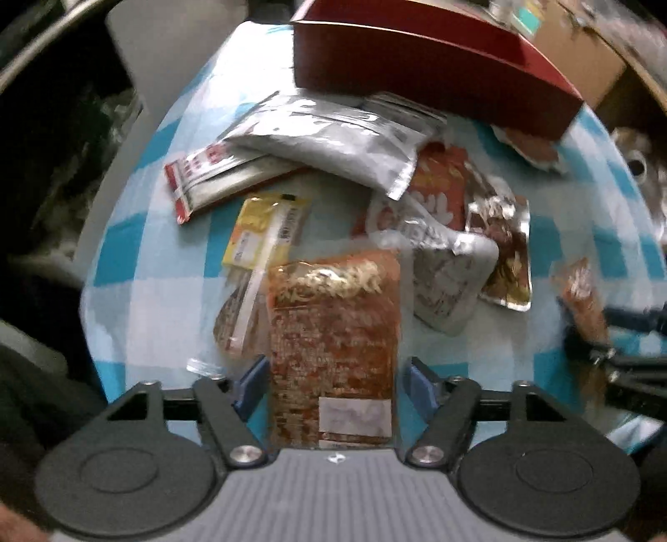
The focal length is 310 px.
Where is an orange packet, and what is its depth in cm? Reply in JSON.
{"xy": [334, 334], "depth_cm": 14.0}
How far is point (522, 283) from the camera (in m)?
0.186
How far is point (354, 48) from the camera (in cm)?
19.7
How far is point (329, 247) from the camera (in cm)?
19.6
